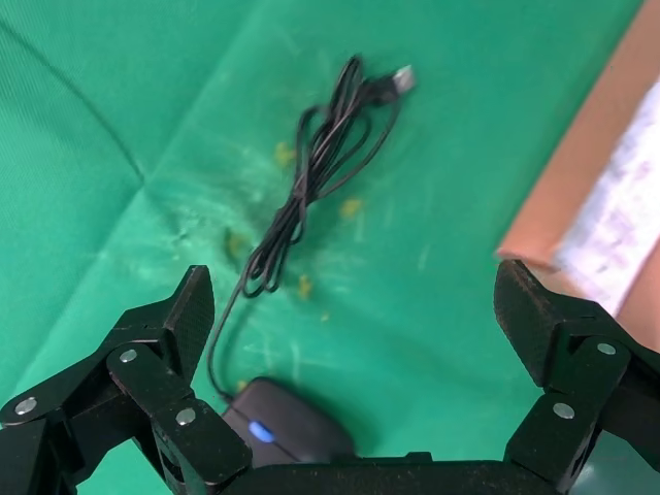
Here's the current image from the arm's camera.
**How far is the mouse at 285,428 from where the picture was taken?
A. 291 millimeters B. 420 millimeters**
A

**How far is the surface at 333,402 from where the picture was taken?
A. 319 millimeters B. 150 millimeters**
A

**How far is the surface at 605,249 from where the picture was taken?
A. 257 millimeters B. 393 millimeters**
B

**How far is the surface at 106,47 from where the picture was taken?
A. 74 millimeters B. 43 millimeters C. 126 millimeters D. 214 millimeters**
D

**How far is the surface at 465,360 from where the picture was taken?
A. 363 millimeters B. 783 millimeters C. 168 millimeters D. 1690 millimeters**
A

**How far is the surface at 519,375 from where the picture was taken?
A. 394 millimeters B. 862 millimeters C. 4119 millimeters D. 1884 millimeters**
A

